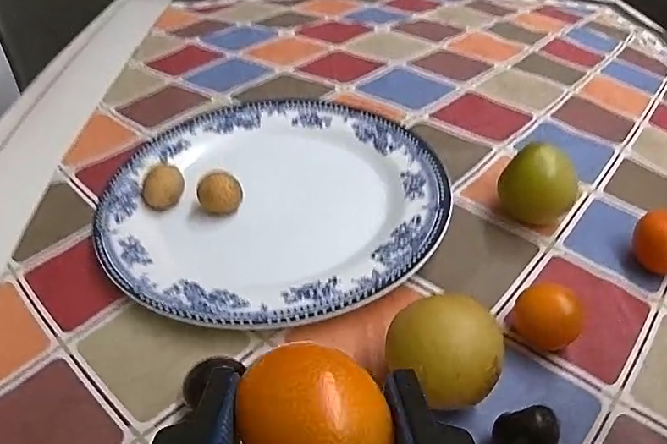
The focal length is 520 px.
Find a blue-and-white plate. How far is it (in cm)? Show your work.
Pixel: (408, 185)
Edge pixels: (91, 235), (451, 194)
Size in pixels = √((451 − 91)² + (235 − 194)²) = 362 px
Physical size ≈ 21.5 cm
Depth = focal length × physical size / size in pixels = 520 × 21.5 / 362 = 30.9 cm
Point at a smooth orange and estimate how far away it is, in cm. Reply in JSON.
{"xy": [316, 424], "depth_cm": 9.6}
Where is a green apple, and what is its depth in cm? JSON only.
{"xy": [537, 183], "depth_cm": 27.1}
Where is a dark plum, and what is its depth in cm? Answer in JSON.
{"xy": [526, 436], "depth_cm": 17.9}
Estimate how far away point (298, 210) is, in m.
0.313
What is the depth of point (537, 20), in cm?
59.5
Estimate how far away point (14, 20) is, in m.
0.699
